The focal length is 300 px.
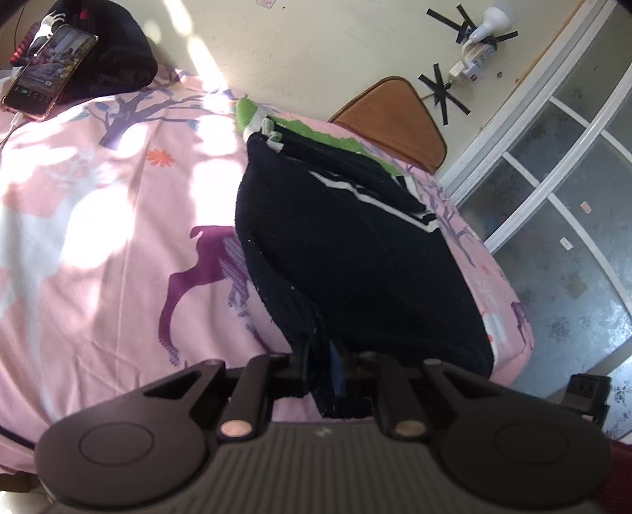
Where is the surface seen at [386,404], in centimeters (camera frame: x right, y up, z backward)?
(1.6, -3.4, -7.1)

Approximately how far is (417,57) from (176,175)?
63.5 centimetres

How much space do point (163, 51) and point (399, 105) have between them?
0.556 meters

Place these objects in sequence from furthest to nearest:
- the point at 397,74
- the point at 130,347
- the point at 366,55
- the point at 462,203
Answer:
the point at 462,203 > the point at 397,74 > the point at 366,55 > the point at 130,347

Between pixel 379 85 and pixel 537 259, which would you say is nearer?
pixel 379 85

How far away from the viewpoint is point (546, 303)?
2.016 ft

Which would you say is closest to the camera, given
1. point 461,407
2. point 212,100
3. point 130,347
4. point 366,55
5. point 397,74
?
point 461,407

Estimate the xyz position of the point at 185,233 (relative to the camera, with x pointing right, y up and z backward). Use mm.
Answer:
(-105, 30, -206)

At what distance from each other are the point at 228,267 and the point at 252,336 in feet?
0.187

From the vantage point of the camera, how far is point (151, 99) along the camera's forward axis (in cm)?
31.8

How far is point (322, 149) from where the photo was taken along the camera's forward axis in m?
0.405

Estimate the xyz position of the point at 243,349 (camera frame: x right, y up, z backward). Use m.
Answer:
(-0.050, -0.049, -0.176)

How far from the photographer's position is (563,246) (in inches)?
23.00

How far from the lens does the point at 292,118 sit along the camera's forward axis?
0.567 m

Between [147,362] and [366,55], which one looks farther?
[366,55]

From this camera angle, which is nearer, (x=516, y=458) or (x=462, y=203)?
(x=516, y=458)

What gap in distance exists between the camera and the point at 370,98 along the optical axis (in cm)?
60.1

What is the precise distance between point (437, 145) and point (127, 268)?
84.8 cm

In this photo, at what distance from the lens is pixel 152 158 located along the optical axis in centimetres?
23.6

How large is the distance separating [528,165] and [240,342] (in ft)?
3.045

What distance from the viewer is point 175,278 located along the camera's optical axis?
7.03 inches

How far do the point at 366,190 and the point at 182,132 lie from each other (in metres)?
0.271

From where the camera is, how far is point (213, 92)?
450 mm
